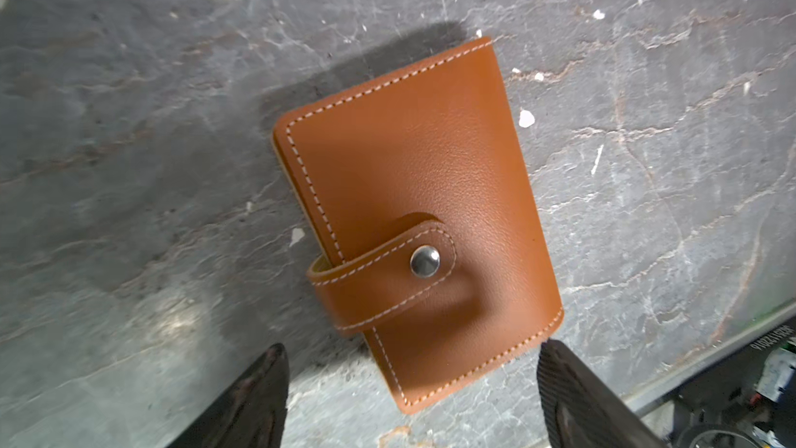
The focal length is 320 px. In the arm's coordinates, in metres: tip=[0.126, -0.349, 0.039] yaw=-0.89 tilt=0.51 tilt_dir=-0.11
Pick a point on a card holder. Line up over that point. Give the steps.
Card holder: at (418, 219)
Spot straight below the gripper: (397, 341)
Error right in the image ~ 0.007 m
Error up in the image ~ 0.039 m
Image right, in the arm's axes = (cos(yaw), sin(yaw)) = (cos(-0.89), sin(-0.89)) = (0.629, -0.777)
Image up, in the arm's axes = (-sin(yaw), cos(yaw)) = (0.777, 0.629)
Move = error right * image right + error up * image up = 0.007 * (0.629, -0.777) + 0.039 * (0.777, 0.629) = (0.035, 0.019) m
Target = tip + move = (0.126, -0.349) + (0.035, 0.019) = (0.161, -0.330) m
Distance to move = sqrt(0.035**2 + 0.019**2) = 0.040 m
Lined up already (within 0.02 m)? 0.040 >= 0.02, so no
